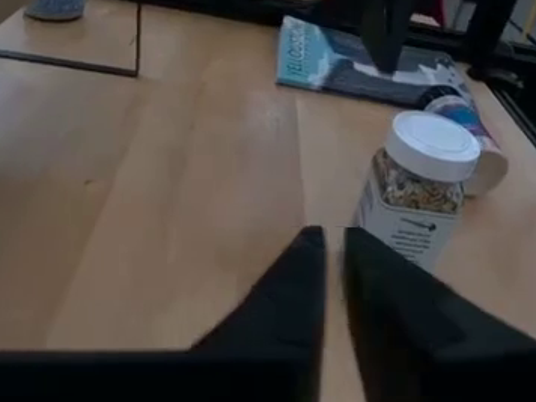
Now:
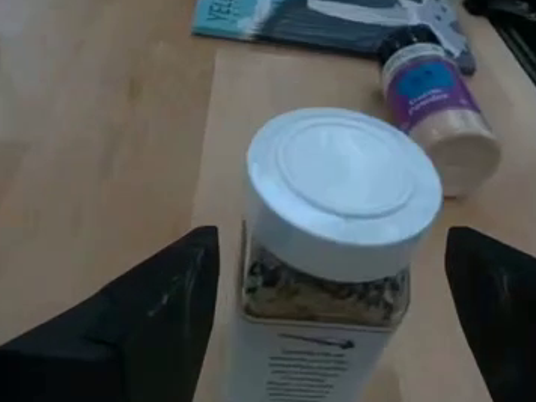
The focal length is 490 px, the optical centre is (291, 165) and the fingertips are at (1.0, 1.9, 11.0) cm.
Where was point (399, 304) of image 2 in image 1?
[458, 204]
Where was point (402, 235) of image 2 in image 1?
[464, 159]
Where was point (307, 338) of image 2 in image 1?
[413, 221]
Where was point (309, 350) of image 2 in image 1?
[412, 231]
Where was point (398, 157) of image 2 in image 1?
[459, 134]
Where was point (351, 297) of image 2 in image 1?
[438, 196]
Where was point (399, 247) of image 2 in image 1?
[464, 164]
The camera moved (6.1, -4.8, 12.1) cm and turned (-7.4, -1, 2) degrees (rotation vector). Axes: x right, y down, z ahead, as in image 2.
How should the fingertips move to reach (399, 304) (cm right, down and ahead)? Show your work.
In image 1: (458, 204)
Lens distortion: small
Corrected for the turn = (458, 204) rotated by (7.4, 1, -2) degrees = (468, 135)
Parallax in y = 135 - 304 = -169 px
Pixels from centre = 135 - 165 = -30 px
Depth = (focal length · move down - pixels from centre · move ahead) / parallax = (490 · (-4.8) - (-30) · 12.1) / (-169) = (-2352 - (-363)) / (-169) = -1989 / (-169) = 11.8 cm
Right of the camera = (x - centre x) · depth / focal length = (399 - 291) · 11.8 / 490 = 2.6 cm
Down from the camera = (y - centre y) · depth / focal length = (304 - 165) · 11.8 / 490 = 3.3 cm
Offset = (right, down, depth) - fingertips = (2.6, 3.3, 11.8) - (1.0, 1.9, 11.0) = (1.6, 1.4, 0.8) cm
Between the fingers? maybe
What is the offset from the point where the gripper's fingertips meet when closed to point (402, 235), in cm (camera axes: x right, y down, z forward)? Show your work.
In image 1: (464, 159)
Lens distortion: small
Corrected for the turn = (464, 159) rotated by (7.4, 1, -2) degrees = (474, 89)
Parallax in y = 89 - 235 = -146 px
Pixels from centre = 89 - 165 = -76 px
Depth = (focal length · move down - pixels from centre · move ahead) / parallax = (490 · (-4.8) - (-76) · 12.1) / (-146) = (-2352 - (-919.6)) / (-146) = -1432.4 / (-146) = 9.8 cm
Right of the camera = (x - centre x) · depth / focal length = (402 - 291) · 9.8 / 490 = 2.2 cm
Down from the camera = (y - centre y) · depth / focal length = (235 - 165) · 9.8 / 490 = 1.4 cm
Offset = (right, down, depth) - fingertips = (2.2, 1.4, 9.8) - (1.0, 1.9, 11.0) = (1.2, -0.5, -1.2) cm
Between the fingers? yes
